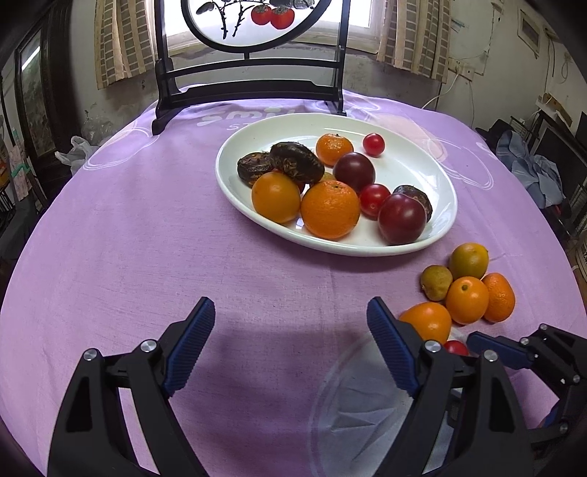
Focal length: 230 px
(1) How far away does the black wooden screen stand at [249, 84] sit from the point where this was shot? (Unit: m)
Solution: 0.350 m
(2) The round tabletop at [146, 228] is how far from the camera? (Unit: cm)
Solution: 18.3 cm
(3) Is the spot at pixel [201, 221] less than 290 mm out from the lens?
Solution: yes
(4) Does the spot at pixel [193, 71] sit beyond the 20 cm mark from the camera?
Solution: yes
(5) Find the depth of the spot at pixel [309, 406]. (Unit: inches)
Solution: 4.2 in
